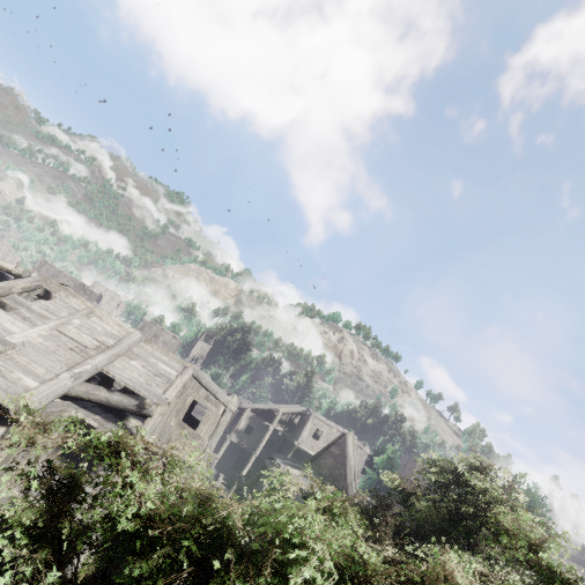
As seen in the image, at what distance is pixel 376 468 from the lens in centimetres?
3445

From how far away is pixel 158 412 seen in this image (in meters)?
11.8

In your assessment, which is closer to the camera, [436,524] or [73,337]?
[436,524]

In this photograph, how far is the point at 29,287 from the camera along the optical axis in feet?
44.7

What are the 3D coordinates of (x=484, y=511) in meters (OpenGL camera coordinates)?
(4.85, -5.58, -9.36)

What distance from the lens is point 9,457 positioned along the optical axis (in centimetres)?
906

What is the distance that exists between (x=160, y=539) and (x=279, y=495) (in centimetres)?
247

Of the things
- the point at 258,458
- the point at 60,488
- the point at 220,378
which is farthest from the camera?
the point at 220,378

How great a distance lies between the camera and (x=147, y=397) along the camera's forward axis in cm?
1156

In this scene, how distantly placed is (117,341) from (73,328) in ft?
4.92

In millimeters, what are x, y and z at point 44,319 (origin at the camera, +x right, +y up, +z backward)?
(-8466, -950, -12115)

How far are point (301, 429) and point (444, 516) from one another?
22.7 metres

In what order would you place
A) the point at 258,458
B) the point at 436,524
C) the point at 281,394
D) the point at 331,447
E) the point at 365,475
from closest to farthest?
1. the point at 436,524
2. the point at 331,447
3. the point at 365,475
4. the point at 258,458
5. the point at 281,394

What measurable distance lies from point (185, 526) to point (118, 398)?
945 cm

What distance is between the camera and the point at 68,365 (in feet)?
35.3

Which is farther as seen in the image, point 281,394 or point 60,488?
point 281,394

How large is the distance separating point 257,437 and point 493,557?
27831 mm

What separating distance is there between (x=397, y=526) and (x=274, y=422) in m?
23.2

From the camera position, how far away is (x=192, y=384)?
569 inches

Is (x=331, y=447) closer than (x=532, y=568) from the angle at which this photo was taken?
No

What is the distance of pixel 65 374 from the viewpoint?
9922 millimetres

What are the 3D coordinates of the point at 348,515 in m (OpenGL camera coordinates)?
(0.84, -3.40, -5.51)

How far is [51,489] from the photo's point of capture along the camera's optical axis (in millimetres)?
4391
